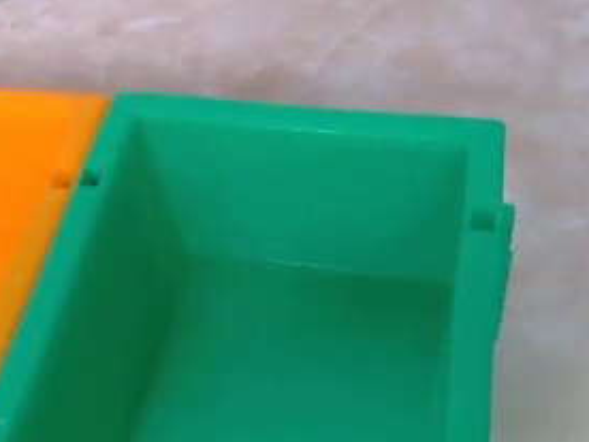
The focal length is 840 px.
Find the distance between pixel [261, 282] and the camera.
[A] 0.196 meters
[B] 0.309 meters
B
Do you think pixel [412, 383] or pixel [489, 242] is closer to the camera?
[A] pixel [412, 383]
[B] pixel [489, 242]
B
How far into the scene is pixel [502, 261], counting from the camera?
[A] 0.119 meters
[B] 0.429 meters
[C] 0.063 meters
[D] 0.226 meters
D
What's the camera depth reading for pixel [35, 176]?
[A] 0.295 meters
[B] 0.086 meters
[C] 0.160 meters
A
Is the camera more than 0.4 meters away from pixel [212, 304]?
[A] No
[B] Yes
A
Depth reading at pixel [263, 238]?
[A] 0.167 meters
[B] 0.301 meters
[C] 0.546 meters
B
